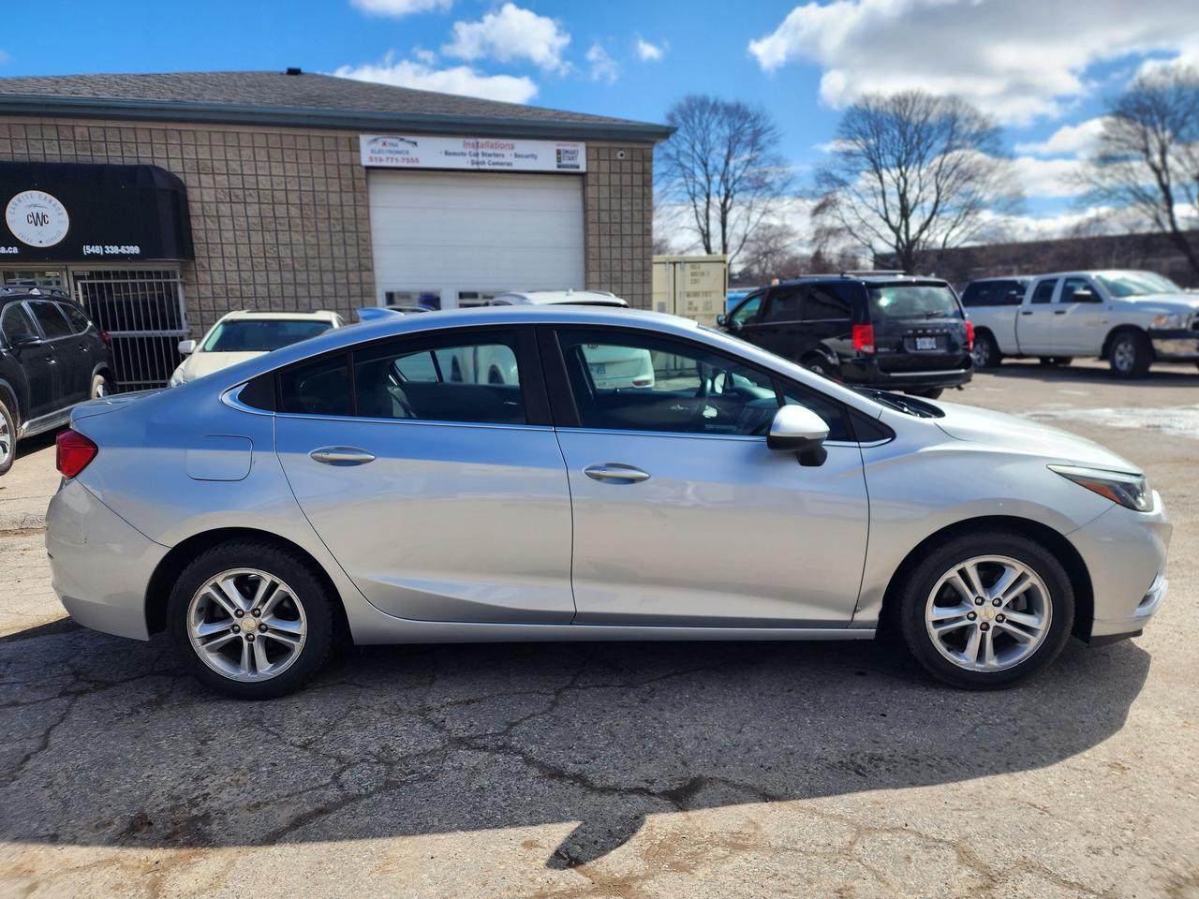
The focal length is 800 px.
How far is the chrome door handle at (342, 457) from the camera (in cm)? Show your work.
Opposite edges: (309, 456), (374, 456)
True size ≈ 22.8 cm
Size in pixels = 374 - 309 = 65 px
Distance = focal length × true size / size in pixels = 800 × 22.8 / 65 = 280.6 cm
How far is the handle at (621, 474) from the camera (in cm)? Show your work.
Opposite edges: (584, 473), (648, 473)
True size ≈ 22.3 cm
Size in pixels = 648 - 584 = 64 px
Distance = focal length × true size / size in pixels = 800 × 22.3 / 64 = 278.8 cm
